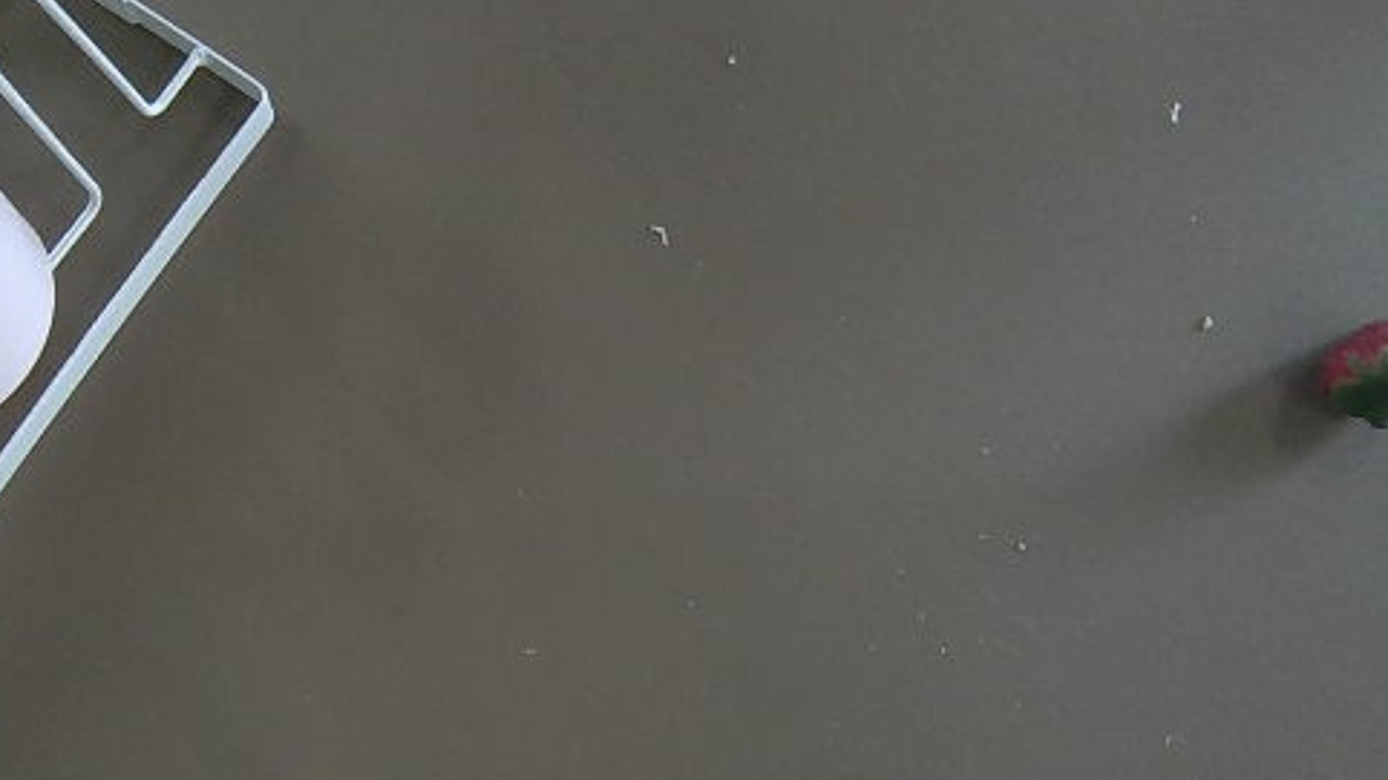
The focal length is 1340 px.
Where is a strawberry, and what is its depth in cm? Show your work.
Pixel: (1377, 372)
Edges: (1380, 320), (1380, 427)
Apparent span = 427 − 320 = 107 px
Actual span ≈ 3.3 cm
Distance from the camera = focal length × actual span / apparent span = 1340 × 3.3 / 107 = 41.3 cm
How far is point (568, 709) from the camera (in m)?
0.40
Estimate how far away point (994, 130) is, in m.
0.43
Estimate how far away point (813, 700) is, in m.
0.41
